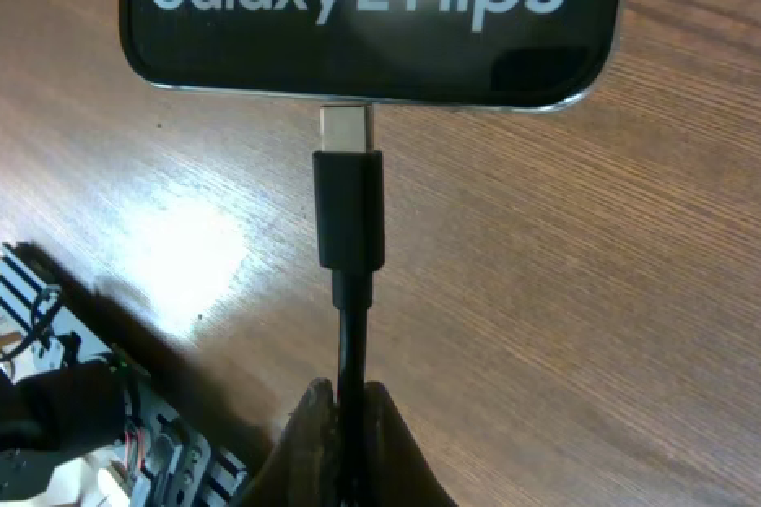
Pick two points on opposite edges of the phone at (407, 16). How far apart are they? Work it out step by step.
True span ≈ 6.9 cm
Endpoints: (121, 16), (617, 16)
Span in pixels = 617 - 121 = 496 px
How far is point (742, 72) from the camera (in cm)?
22.8
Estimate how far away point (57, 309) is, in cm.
42.3
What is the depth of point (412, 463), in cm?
6.4
